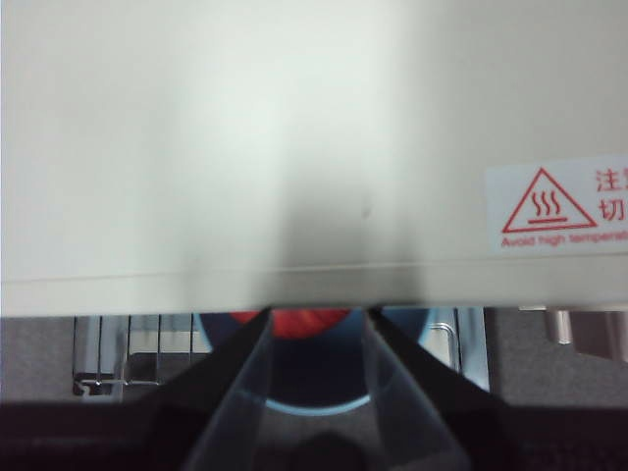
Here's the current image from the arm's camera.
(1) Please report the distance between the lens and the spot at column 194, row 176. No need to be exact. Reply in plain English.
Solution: That's 5 in.
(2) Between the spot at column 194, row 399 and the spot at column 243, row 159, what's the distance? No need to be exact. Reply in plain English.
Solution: Roughly 3 in in a straight line.
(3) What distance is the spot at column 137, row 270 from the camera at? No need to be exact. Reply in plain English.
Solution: Somewhere near 5 in.
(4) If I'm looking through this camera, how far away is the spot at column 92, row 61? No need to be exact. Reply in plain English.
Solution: I'd estimate 6 in.
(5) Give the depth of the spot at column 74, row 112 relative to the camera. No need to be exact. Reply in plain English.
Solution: Its depth is about 6 in.
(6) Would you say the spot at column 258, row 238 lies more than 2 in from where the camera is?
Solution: yes
